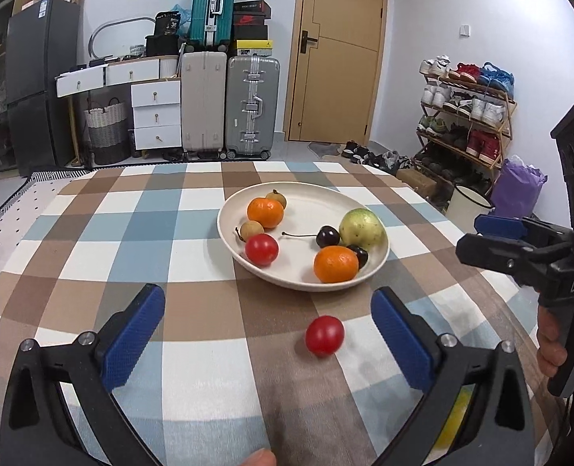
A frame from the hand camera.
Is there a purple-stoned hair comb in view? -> Nope.
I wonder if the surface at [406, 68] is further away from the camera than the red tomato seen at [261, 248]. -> Yep.
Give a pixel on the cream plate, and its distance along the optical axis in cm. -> [314, 199], 34.9cm
